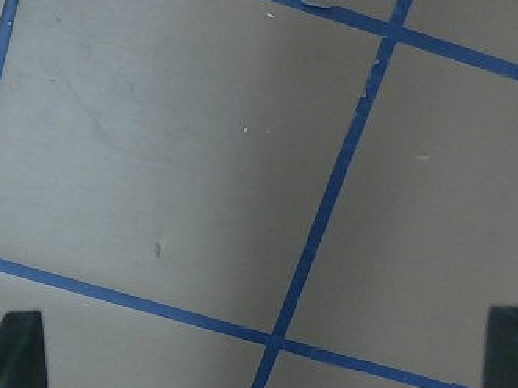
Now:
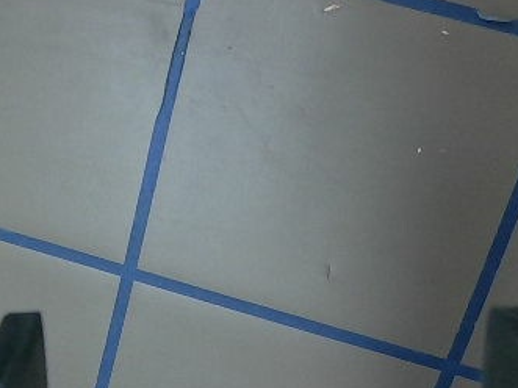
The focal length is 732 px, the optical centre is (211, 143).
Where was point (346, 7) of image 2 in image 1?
out of view
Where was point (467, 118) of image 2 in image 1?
[290, 99]
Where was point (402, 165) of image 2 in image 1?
[230, 143]
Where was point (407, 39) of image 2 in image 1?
[235, 20]
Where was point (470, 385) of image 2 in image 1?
[294, 359]
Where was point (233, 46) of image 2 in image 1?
[63, 18]
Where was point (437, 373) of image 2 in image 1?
[262, 347]
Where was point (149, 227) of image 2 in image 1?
out of view
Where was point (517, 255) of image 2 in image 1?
[336, 233]
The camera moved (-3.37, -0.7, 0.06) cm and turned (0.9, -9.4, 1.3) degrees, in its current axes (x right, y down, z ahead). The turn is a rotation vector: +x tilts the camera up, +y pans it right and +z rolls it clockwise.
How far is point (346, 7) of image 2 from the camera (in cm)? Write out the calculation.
Match in image 1: out of view, so can't triangulate
Depth ≈ 46.0 cm
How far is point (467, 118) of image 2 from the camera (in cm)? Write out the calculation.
Match in image 1: (290, 99)
Lens distortion: small
Corrected for the turn = (290, 99) rotated by (-0.9, 9.4, -1.3) degrees = (414, 106)
Disparity in x = 414 - 467 = -53 px
Pixels from centre = 414 - 211 = 203 px
Depth = (focal length · move right - pixels from centre · move ahead) / disparity = (732 · (-3.37) - 203 · 0.06) / (-53) = (-2466.84 - 12.18) / (-53) = -2479.02 / (-53) = 46.8 cm
